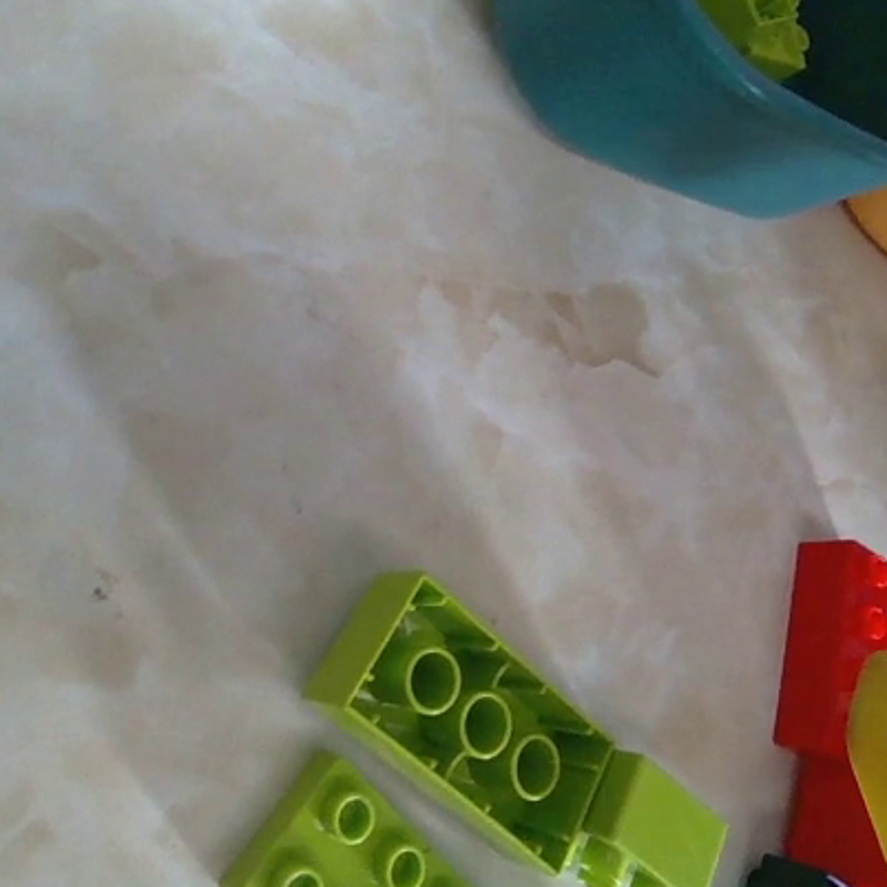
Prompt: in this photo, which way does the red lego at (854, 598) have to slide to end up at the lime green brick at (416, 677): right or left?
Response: Left.

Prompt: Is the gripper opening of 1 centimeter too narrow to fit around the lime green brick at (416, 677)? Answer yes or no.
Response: Yes.

